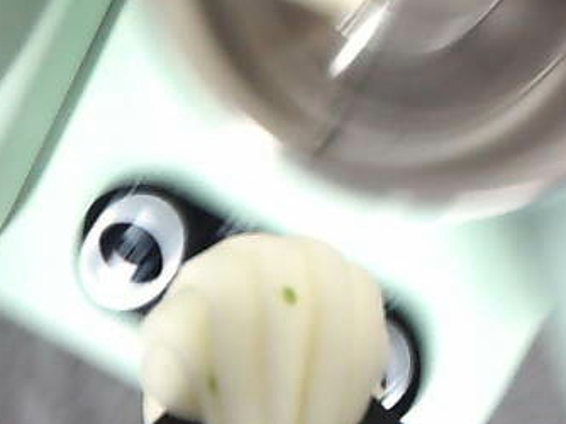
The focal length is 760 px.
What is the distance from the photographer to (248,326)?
0.345ft

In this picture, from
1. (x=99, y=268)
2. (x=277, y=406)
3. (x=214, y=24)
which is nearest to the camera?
(x=277, y=406)

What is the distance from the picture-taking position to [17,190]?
271mm

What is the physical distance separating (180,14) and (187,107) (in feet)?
0.277

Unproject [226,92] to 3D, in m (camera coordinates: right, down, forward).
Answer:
(-0.014, -0.030, 0.190)

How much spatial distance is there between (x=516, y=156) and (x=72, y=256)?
163 millimetres

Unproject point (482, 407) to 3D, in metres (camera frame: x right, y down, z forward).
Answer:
(0.070, 0.069, 0.269)

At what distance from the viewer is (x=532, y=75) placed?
0.208m

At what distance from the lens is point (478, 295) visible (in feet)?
0.876

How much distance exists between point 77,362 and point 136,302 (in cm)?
9.3

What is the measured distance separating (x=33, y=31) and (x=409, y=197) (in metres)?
0.136

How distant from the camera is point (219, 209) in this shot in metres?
0.273

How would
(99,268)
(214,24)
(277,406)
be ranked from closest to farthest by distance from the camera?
(277,406) < (214,24) < (99,268)

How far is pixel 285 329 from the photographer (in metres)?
0.106

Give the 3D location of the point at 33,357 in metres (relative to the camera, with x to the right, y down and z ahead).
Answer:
(-0.110, 0.064, 0.335)

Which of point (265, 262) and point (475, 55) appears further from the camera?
point (475, 55)

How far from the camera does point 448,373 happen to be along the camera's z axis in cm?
26.9

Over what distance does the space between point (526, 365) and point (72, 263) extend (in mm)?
190

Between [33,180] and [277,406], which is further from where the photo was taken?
[33,180]

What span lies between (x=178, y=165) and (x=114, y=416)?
0.127 metres

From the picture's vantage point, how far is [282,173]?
0.271 m

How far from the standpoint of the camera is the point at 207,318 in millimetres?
106

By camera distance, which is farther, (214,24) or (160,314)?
(214,24)
